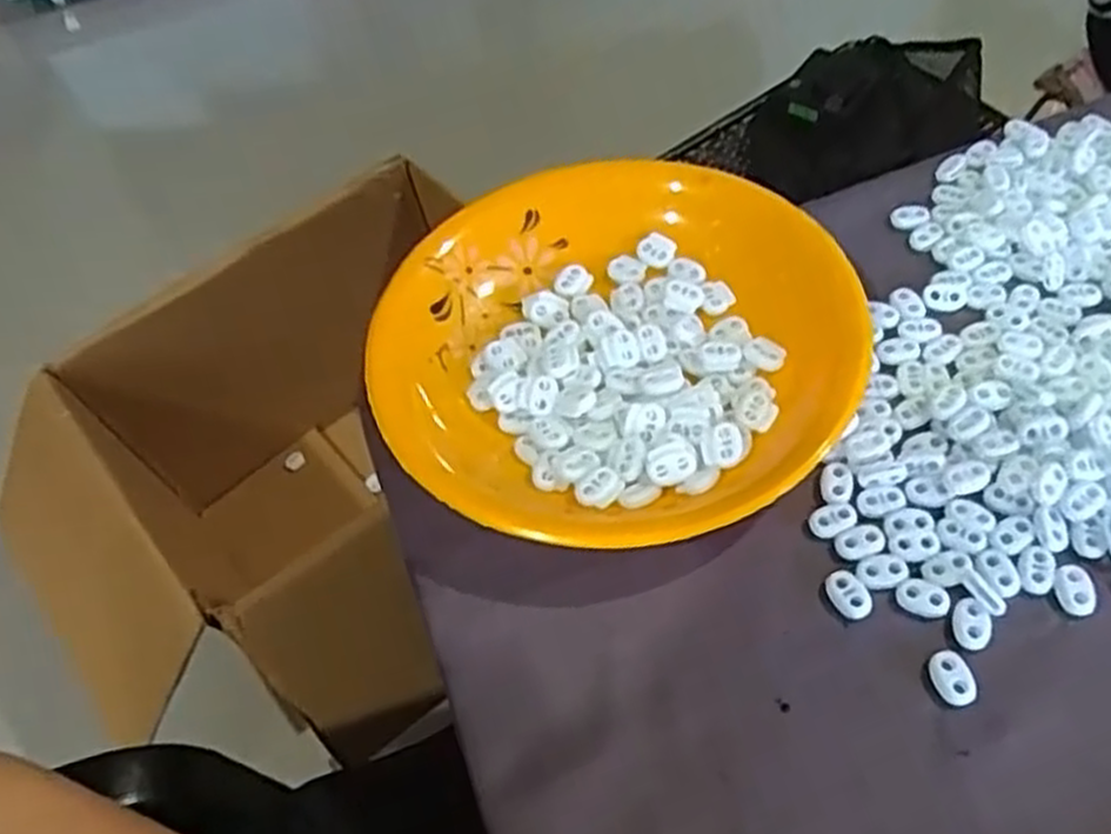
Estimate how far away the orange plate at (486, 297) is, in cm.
45.4
